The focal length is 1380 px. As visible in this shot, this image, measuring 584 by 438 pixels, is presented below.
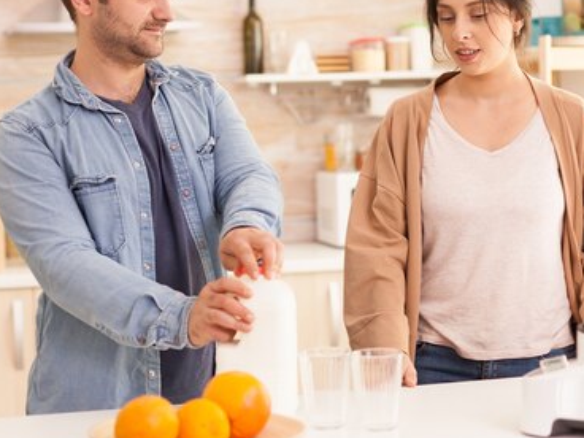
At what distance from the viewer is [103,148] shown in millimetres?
2303

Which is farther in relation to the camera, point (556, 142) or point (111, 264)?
point (556, 142)

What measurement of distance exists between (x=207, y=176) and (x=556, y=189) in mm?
645

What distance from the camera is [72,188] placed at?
7.54 feet

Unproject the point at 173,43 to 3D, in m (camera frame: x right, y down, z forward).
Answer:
(-0.40, -0.60, 4.74)

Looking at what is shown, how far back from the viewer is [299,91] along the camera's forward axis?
486cm

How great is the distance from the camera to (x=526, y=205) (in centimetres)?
250

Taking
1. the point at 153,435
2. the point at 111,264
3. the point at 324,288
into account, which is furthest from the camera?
the point at 324,288

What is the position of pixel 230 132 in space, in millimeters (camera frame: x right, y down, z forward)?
(-109, -154, 2464)

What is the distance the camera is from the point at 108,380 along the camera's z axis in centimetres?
229

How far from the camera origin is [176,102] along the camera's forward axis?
2.41m

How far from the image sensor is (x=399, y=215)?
256 centimetres

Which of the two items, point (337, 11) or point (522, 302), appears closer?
point (522, 302)

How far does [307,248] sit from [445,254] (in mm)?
2146

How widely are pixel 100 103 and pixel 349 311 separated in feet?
2.06

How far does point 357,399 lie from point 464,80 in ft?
2.91

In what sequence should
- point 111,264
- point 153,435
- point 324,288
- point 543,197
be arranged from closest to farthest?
point 153,435, point 111,264, point 543,197, point 324,288

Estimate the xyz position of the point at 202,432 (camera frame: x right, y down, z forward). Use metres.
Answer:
(-0.11, 0.26, 1.73)

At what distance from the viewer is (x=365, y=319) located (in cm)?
254

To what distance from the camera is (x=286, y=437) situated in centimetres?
178

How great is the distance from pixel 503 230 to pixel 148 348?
2.25 ft

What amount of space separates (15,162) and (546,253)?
0.96 m
